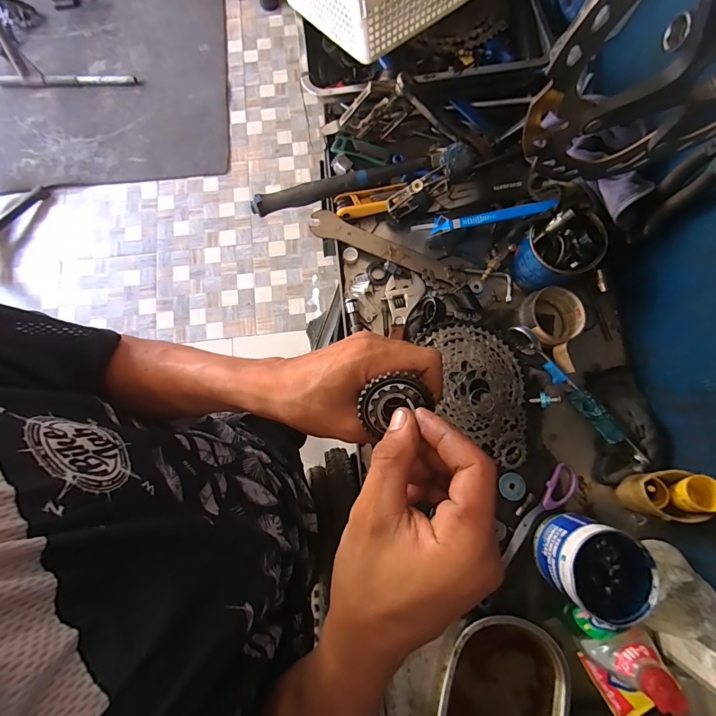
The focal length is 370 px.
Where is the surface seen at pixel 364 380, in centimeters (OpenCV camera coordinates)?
(0.4, 1.5, 24.5)

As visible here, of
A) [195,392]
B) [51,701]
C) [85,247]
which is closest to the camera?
[51,701]

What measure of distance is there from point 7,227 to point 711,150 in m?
2.145

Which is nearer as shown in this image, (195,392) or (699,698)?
(195,392)

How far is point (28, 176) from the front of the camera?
1572 millimetres

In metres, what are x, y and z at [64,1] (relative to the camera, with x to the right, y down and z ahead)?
(-1.366, -1.662, 1.733)

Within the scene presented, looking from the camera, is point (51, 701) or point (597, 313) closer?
point (51, 701)

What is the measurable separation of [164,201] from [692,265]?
5.729ft

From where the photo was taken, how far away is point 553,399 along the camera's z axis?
54.5 centimetres

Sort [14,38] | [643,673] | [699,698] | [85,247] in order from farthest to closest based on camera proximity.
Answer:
[14,38] > [85,247] > [699,698] > [643,673]

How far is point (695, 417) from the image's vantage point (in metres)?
0.466

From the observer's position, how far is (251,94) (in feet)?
5.461

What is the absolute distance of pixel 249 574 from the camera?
30.3cm

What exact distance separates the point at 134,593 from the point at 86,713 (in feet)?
0.187

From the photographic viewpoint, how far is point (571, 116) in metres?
0.164

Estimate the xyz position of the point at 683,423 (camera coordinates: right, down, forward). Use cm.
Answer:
(42.5, 8.6, 48.5)

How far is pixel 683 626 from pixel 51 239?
2145mm

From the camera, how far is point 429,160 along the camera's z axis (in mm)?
581

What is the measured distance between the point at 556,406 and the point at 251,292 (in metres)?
1.238

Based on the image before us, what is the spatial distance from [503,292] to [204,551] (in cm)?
53.4

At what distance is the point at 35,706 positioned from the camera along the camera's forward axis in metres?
0.150

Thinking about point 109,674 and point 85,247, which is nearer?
point 109,674

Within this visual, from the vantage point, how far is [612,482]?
52.3 centimetres
